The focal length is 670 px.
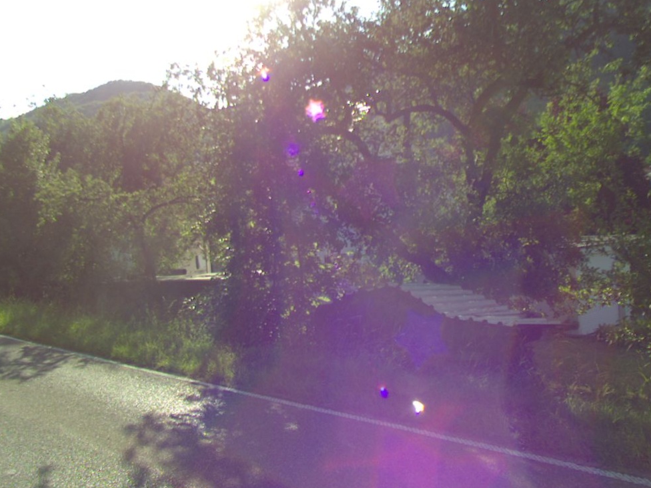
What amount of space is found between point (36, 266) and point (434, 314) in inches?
448

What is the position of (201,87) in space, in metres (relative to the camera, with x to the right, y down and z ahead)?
(-2.21, -2.74, 11.87)

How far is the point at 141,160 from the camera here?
23.5 m

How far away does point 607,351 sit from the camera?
1462 cm

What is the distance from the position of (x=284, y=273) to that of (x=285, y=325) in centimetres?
91

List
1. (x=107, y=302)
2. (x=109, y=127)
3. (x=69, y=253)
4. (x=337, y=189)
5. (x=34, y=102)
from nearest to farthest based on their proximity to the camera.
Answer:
1. (x=337, y=189)
2. (x=107, y=302)
3. (x=69, y=253)
4. (x=109, y=127)
5. (x=34, y=102)

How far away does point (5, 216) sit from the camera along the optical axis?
17.2m

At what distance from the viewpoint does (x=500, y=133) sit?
12035 millimetres

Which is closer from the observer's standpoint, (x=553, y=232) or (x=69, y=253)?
(x=553, y=232)

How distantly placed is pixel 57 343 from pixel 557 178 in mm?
8316

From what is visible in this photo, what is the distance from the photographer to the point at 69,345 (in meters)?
9.24

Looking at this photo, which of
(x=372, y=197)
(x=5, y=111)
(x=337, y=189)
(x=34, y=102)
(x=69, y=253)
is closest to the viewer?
(x=337, y=189)

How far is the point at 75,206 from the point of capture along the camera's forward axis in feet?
40.8

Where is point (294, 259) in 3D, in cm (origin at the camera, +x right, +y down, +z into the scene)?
(-45, 22, 972)

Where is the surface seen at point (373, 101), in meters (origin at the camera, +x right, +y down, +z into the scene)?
(0.76, -2.22, 10.60)

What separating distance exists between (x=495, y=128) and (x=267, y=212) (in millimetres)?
5727

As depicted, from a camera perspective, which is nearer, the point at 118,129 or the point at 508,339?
the point at 508,339

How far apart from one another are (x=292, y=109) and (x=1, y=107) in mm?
18932

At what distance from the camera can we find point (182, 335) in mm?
10404

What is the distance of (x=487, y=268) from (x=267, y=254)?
11.8 ft

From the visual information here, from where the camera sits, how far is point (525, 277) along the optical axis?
10.2 metres

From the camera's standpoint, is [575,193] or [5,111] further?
[5,111]

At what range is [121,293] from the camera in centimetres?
1367
